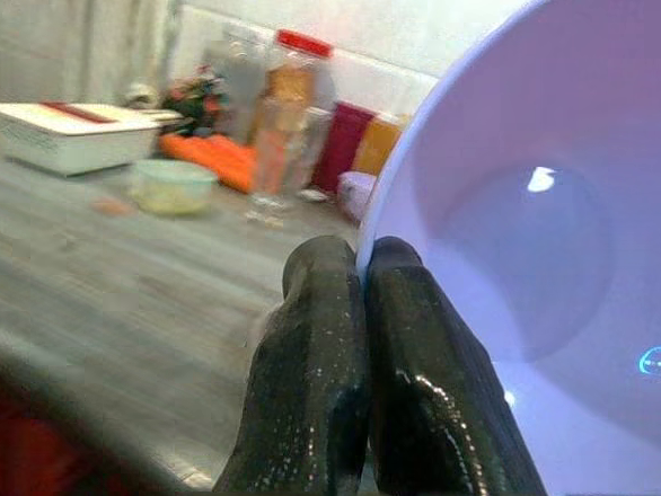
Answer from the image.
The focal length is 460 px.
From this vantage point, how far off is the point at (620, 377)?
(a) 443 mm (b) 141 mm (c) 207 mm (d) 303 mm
b
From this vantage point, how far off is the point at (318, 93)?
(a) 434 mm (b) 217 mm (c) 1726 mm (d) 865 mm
d
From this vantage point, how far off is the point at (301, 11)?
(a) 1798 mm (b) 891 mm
b
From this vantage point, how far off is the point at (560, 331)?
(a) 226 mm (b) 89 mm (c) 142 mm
c
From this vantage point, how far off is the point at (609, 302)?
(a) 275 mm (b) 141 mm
b
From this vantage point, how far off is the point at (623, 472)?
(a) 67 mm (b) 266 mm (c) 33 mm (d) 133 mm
d
